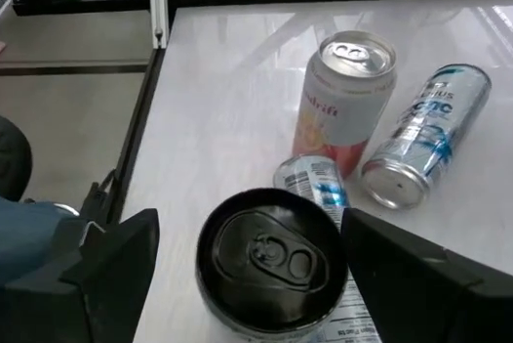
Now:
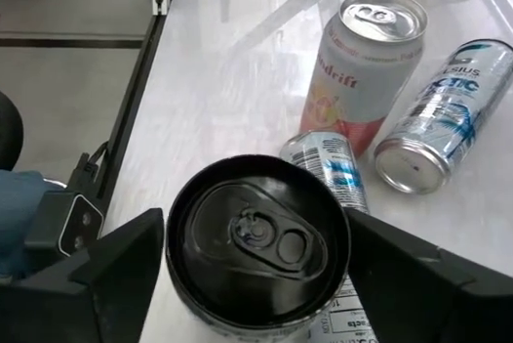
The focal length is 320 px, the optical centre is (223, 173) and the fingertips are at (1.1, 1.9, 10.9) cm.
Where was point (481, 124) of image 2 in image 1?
[458, 142]
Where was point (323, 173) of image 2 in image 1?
[312, 194]
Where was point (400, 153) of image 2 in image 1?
[384, 173]
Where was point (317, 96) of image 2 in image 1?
[305, 122]
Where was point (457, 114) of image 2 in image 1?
[434, 135]
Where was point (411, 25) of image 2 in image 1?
[383, 60]
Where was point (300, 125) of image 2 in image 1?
[293, 147]
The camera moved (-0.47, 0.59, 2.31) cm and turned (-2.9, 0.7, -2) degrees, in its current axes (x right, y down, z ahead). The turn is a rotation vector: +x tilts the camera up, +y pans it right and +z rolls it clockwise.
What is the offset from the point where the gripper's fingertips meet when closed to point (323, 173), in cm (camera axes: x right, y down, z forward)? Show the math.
In image 1: (312, 194)
Lens distortion: small
Without the rotation = (312, 194) rotated by (2.9, -0.7, 2) degrees = (307, 181)
Shift in x = 307 - 323 = -16 px
Pixels from centre = 307 - 223 = 84 px
Depth = (focal length × move right - pixels from centre × move ahead) / shift = (320 × (-0.47) - 84 × 2.31) / (-16) = (-150.4 - 194.04) / (-16) = -344.44 / (-16) = 21.5 cm
Right of the camera = (x - centre x) × depth / focal length = (323 - 223) × 21.5 / 320 = 6.7 cm
Down from the camera = (y - centre y) × depth / focal length = (173 - 173) × 21.5 / 320 = 0.0 cm
Offset = (right, down, depth) - fingertips = (6.7, 0.0, 21.5) - (1.1, 1.9, 10.9) = (5.6, -1.9, 10.6) cm
Between the fingers? no
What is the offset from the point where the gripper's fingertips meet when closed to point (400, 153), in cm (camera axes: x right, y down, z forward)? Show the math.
In image 1: (384, 173)
Lens distortion: small
Without the rotation = (384, 173) rotated by (2.9, -0.7, 2) degrees = (379, 162)
Shift in x = 379 - 400 = -21 px
Pixels from centre = 379 - 223 = 156 px
Depth = (focal length × move right - pixels from centre × move ahead) / shift = (320 × (-0.47) - 156 × 2.31) / (-21) = (-150.4 - 360.36) / (-21) = -510.76 / (-21) = 24.3 cm
Right of the camera = (x - centre x) × depth / focal length = (400 - 223) × 24.3 / 320 = 13.4 cm
Down from the camera = (y - centre y) × depth / focal length = (153 - 173) × 24.3 / 320 = -1.5 cm
Offset = (right, down, depth) - fingertips = (13.4, -1.5, 24.3) - (1.1, 1.9, 10.9) = (12.3, -3.4, 13.4) cm
Between the fingers? no
